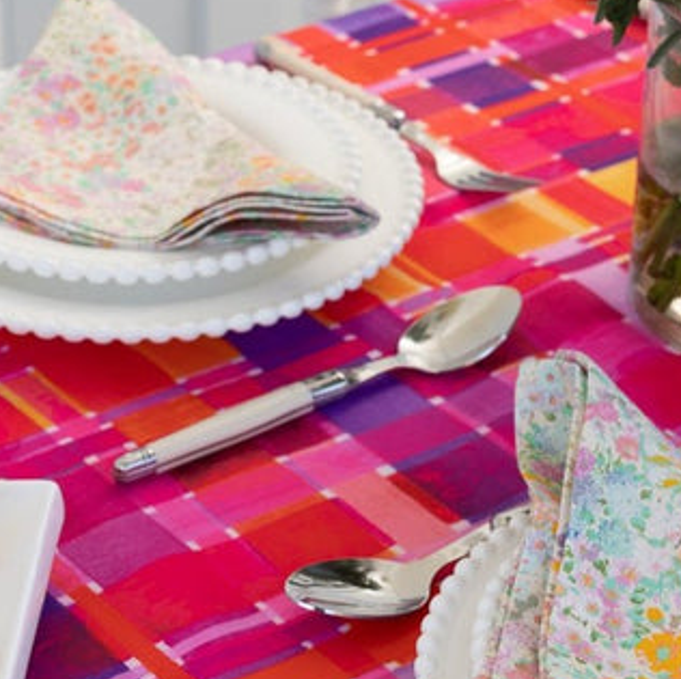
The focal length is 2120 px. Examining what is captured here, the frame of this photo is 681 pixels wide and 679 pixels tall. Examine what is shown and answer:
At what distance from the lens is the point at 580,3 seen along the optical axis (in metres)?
1.69

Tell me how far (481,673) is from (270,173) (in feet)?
1.44

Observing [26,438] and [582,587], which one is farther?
[26,438]

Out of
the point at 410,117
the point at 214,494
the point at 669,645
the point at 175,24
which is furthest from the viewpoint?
the point at 175,24

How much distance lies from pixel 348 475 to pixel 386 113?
0.41 meters

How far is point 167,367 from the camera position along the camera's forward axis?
4.16 ft

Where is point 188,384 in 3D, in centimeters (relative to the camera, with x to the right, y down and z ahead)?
(-9, 3, 125)

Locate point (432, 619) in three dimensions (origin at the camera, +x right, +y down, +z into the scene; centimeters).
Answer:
(4, 13, 100)

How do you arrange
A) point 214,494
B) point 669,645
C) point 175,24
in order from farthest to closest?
point 175,24 > point 214,494 > point 669,645

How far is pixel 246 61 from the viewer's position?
1.59 metres

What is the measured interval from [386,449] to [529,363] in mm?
168

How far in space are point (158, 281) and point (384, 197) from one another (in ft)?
0.59

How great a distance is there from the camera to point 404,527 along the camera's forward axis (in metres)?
1.13

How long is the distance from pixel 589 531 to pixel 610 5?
0.31 m

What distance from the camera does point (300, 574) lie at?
1074mm

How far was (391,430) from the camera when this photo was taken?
1.21 m

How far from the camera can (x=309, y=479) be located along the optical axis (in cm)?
117

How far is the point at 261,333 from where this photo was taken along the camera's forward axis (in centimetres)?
130

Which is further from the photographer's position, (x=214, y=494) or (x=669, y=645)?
(x=214, y=494)

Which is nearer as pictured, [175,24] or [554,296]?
[554,296]

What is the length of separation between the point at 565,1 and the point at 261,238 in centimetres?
52

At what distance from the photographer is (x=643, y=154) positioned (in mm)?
1258

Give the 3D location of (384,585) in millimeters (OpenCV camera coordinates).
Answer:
(22, 124, 1070)
